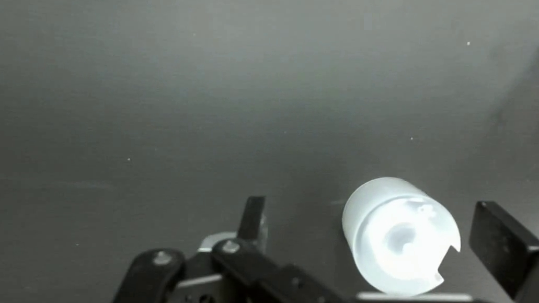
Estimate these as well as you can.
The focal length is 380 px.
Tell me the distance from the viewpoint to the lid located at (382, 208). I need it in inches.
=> 8.3 inches or so.
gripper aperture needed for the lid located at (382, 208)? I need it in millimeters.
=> I'd put it at 67 millimeters.
